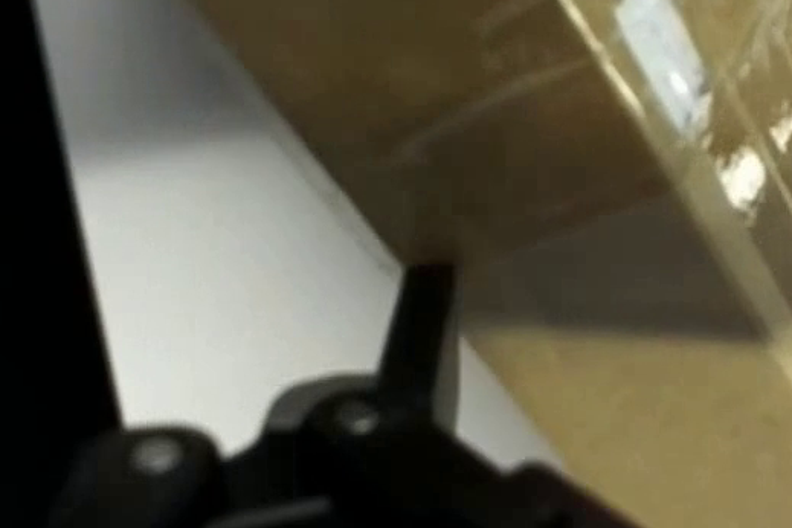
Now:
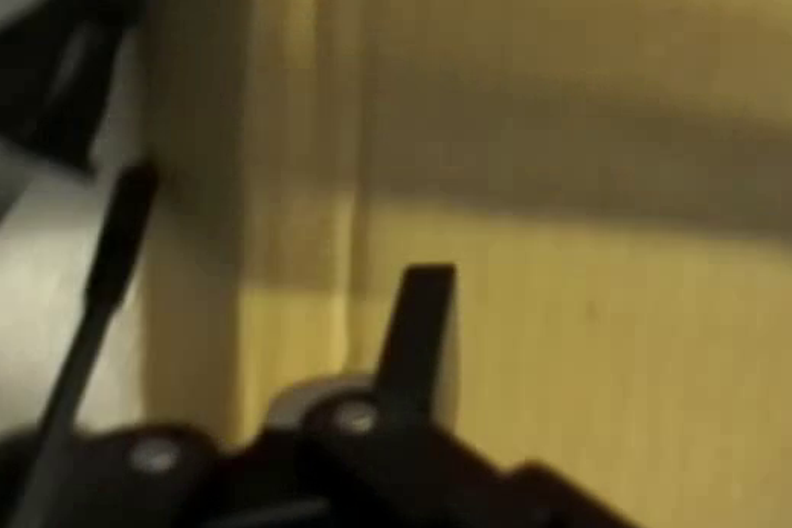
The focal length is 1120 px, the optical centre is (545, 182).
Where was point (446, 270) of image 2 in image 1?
on the gripper
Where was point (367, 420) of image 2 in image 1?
on the gripper
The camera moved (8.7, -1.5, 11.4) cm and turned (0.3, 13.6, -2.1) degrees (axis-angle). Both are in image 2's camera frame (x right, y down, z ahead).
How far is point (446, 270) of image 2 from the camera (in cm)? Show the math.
In image 1: it moves with the camera, so can't triangulate
Estimated depth ≈ 15.1 cm
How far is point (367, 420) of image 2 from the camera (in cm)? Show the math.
In image 1: it moves with the camera, so can't triangulate
Estimated depth ≈ 11.5 cm
